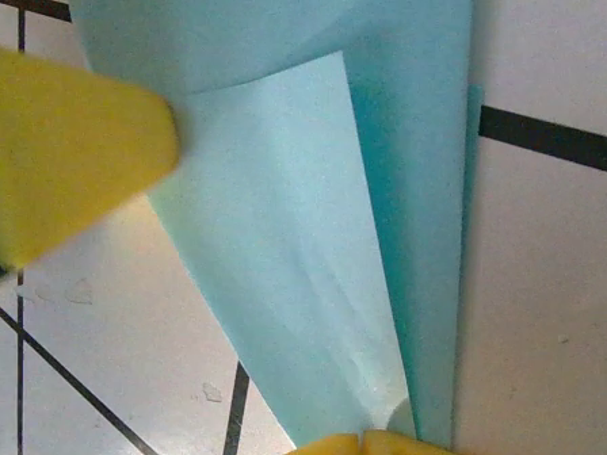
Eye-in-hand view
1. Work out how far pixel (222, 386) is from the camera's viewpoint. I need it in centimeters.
11.6 cm
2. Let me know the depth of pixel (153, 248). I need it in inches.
5.0 in
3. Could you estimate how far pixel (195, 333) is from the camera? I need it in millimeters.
120 mm
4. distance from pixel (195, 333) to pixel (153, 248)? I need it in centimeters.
2.2 cm
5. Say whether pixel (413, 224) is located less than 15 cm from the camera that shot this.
yes
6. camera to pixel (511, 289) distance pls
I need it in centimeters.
7.1 cm
